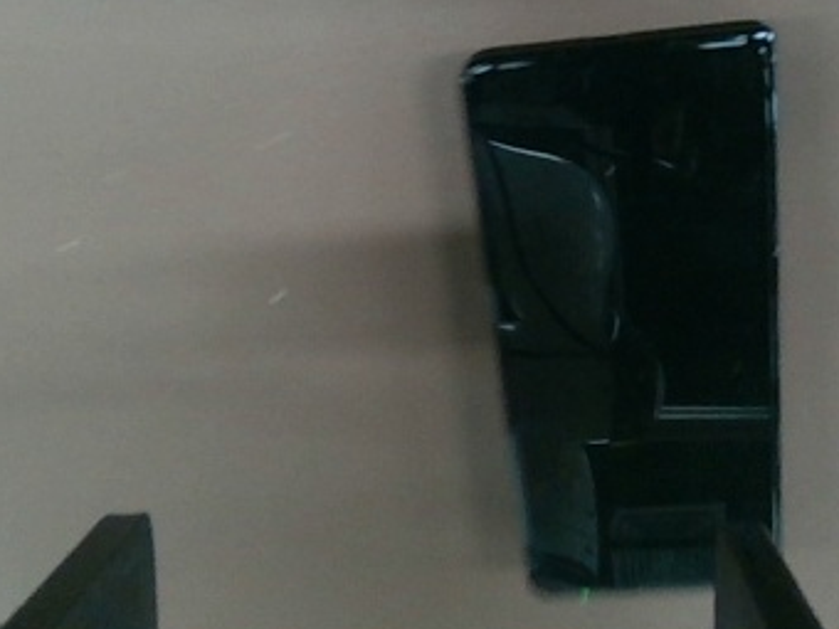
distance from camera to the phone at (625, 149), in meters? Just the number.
0.224

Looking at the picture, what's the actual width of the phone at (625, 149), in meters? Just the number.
0.070

